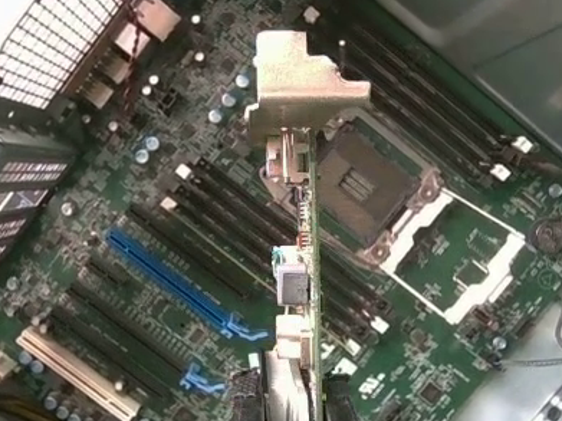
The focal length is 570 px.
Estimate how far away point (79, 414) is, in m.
0.36
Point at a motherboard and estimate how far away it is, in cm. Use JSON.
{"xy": [143, 286], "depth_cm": 35.1}
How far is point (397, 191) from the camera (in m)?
0.34
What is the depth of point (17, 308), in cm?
35.1
